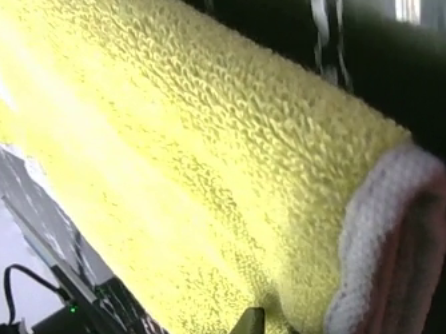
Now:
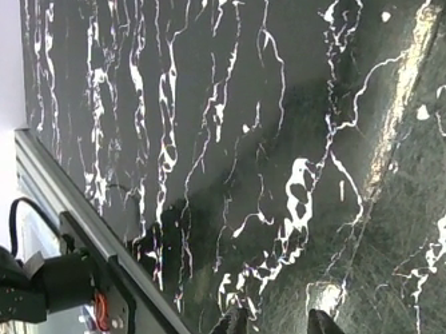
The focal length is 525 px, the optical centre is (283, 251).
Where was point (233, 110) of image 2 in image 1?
hidden
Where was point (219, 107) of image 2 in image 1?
hidden
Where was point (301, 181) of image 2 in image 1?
hidden
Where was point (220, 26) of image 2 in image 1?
hidden
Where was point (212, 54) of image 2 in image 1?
hidden
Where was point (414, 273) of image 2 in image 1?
hidden
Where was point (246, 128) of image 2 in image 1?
hidden
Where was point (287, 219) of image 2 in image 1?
hidden
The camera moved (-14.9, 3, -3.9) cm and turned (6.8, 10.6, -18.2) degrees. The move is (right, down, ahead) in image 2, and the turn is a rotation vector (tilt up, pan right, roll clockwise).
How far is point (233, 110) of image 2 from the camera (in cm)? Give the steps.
Same point in image 1: hidden, so can't triangulate
Depth by eye ≈ 34.7 cm
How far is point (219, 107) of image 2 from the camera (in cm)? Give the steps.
Same point in image 1: hidden, so can't triangulate
Depth by eye ≈ 35.8 cm
